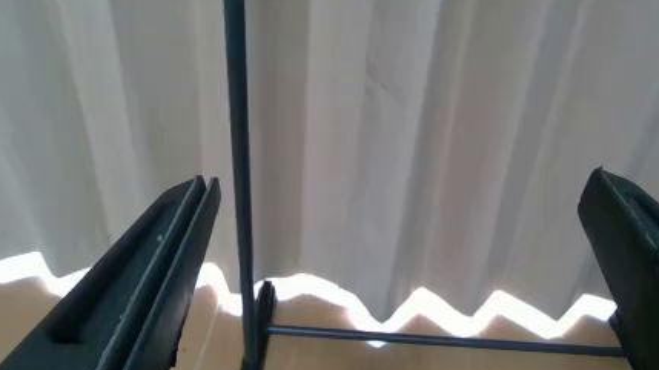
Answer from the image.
pixel (19, 229) z-depth: 39 inches
pixel (33, 14) distance from viewpoint: 30 inches
pixel (438, 333) / pixel (19, 229) distance: 33 inches
